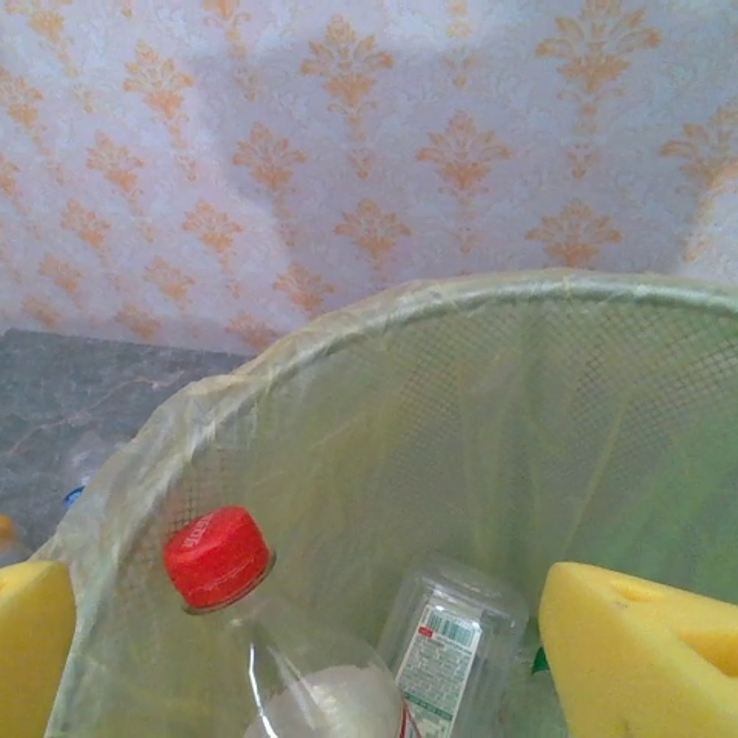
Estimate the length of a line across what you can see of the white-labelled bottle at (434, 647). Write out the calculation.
Actual size ≈ 5.7 cm
Opposite edges: (383, 630), (509, 673)
Size in pixels = √((509 − 383)² + (673 − 630)²) = 133 px
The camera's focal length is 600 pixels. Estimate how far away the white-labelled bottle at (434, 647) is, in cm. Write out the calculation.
Distance from the camera = focal length × actual size ÷ size in pixels = 600 × 5.7 ÷ 133 = 25.7 cm
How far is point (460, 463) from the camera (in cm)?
26.3
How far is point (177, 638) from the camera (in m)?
0.18
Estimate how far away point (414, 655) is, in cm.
26.5
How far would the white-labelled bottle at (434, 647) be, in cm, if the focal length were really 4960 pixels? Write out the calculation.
Distance from the camera = focal length × actual size ÷ size in pixels = 4960 × 5.7 ÷ 133 = 212.6 cm
